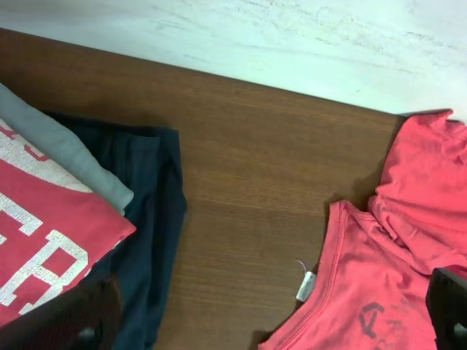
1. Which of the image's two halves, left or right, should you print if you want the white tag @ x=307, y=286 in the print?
Right
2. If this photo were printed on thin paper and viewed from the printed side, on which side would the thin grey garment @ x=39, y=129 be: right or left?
Left
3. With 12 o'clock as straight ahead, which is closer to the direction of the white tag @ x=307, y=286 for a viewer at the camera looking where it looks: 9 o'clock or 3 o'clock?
3 o'clock
